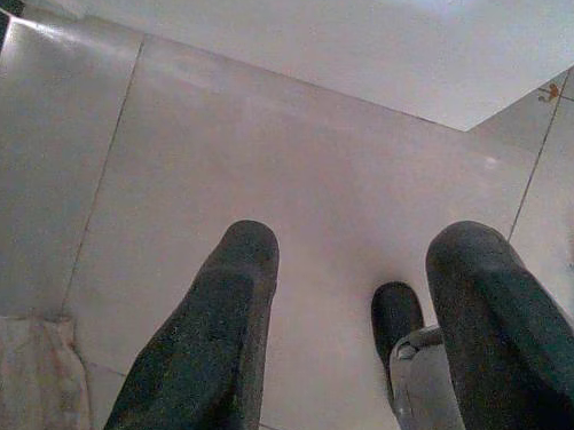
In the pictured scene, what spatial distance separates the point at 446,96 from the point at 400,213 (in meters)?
0.187

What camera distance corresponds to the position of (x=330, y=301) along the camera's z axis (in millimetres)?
645

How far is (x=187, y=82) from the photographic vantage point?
2.231ft

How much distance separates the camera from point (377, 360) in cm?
63.4

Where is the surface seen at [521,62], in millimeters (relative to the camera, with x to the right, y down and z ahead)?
(183, -119, 351)

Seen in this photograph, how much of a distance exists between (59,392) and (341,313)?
413mm

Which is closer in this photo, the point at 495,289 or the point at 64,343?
the point at 495,289

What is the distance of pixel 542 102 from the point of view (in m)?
0.613

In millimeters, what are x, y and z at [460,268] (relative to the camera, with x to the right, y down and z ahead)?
(32, 10, 84)

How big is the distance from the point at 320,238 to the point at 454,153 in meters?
0.218

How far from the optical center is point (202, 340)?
0.064 metres

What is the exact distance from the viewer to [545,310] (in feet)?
0.216

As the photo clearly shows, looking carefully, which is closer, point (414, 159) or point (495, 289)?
point (495, 289)

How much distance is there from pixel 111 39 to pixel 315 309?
1.596ft

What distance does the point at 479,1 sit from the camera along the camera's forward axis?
0.287 metres

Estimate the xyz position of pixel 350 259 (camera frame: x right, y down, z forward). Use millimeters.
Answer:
(88, 61, 643)

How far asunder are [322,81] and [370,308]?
31.4 centimetres

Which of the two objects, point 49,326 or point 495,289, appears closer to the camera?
point 495,289

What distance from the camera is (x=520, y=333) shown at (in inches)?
2.47

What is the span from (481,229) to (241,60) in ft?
2.020

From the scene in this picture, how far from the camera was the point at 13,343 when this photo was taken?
684mm
